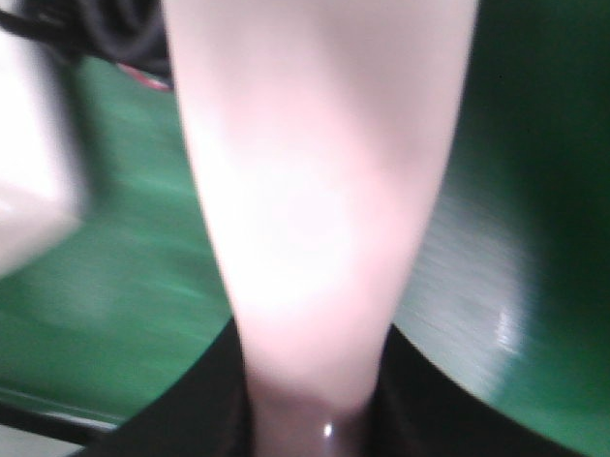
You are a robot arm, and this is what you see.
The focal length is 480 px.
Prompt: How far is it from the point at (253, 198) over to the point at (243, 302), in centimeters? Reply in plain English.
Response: It comes to 2.0 cm.

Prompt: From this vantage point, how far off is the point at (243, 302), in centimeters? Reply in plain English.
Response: Approximately 8.7 cm.

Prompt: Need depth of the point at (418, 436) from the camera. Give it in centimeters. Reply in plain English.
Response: Around 6.4 cm.

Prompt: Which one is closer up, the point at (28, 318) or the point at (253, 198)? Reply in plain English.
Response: The point at (253, 198) is nearer the lens.

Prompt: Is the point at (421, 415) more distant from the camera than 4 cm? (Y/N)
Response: Y

